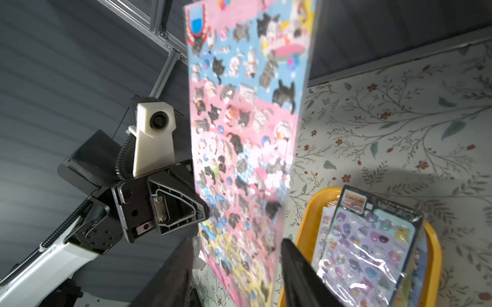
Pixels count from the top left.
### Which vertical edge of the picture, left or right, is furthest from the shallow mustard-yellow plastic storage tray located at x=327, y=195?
Left

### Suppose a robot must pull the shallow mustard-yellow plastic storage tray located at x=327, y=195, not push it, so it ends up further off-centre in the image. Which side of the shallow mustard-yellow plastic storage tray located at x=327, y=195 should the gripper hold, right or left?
Right

